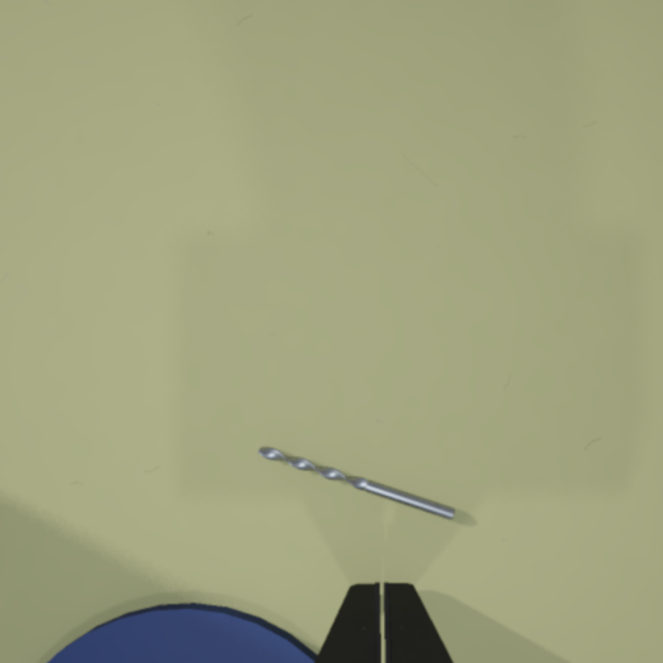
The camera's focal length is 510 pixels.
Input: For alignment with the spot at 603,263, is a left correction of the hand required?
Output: Nope
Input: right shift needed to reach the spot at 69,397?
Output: Nope
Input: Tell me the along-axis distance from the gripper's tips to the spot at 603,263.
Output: 2.9 centimetres
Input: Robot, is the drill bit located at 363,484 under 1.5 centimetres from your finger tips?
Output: Nope
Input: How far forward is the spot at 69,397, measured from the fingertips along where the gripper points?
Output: 2.0 centimetres
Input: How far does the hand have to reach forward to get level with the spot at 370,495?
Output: 1.0 centimetres
